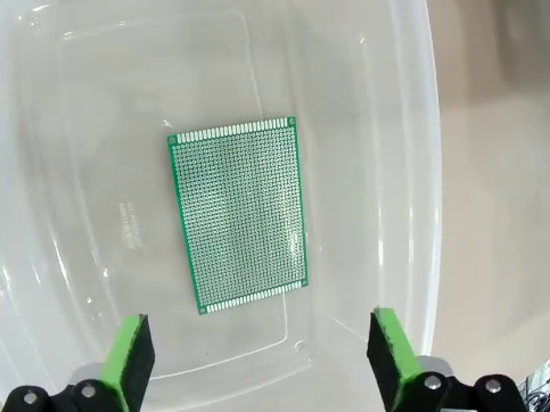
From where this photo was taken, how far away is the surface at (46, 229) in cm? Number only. 21.6
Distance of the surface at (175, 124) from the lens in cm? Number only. 22.8
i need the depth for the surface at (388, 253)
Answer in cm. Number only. 31.0
